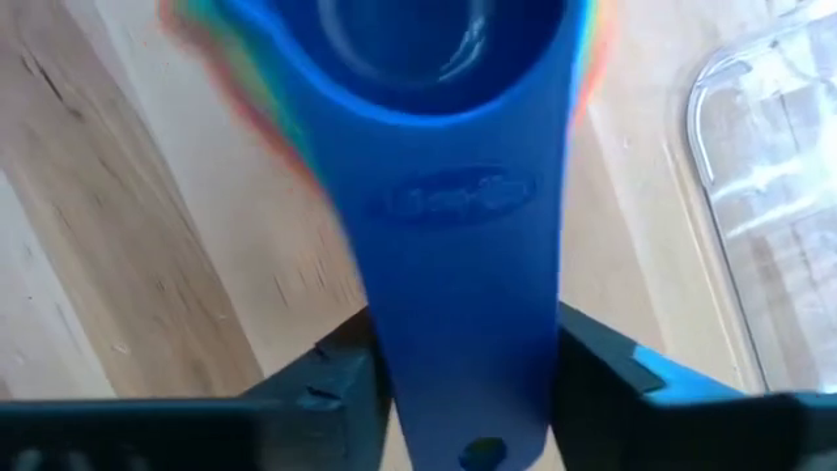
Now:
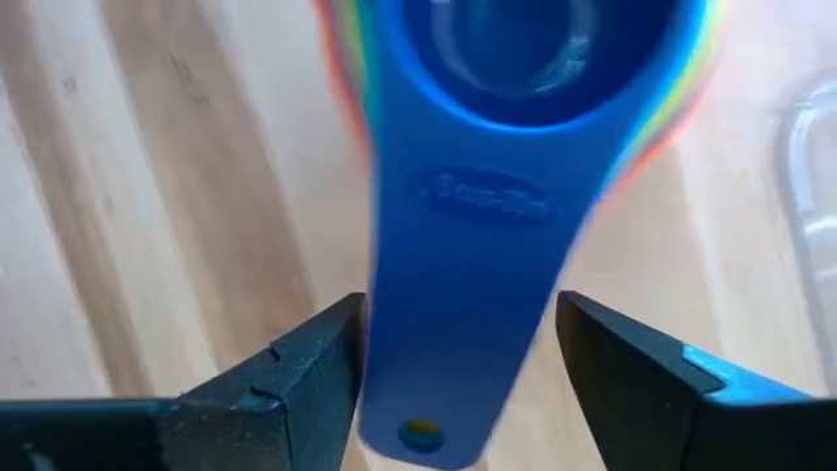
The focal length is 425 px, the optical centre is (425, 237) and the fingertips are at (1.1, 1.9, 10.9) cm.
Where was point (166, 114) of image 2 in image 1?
[30, 134]
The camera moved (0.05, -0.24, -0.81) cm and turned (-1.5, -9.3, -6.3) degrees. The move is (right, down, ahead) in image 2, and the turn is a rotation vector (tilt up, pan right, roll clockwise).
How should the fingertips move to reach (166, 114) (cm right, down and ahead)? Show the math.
In image 1: (30, 134)
Lens distortion: small
With the camera's turn undone = (30, 134) rotated by (1.5, 9.3, 6.3) degrees = (152, 101)
Shift in x = 152 - 166 = -14 px
Pixels from centre = 152 - 425 = -273 px
Depth = (focal length * move right - pixels from centre * move ahead) / shift = (425 * 0.05 - (-273) * (-0.81)) / (-14) = (21.25 - 221.13) / (-14) = -199.88 / (-14) = 14.3 cm
Right of the camera = (x - centre x) * depth / focal length = (166 - 425) * 14.3 / 425 = -8.7 cm
Down from the camera = (y - centre y) * depth / focal length = (114 - 237) * 14.3 / 425 = -4.1 cm
Offset = (right, down, depth) - fingertips = (-8.7, -4.1, 14.3) - (1.1, 1.9, 10.9) = (-9.8, -6.0, 3.4) cm
Between the fingers? no
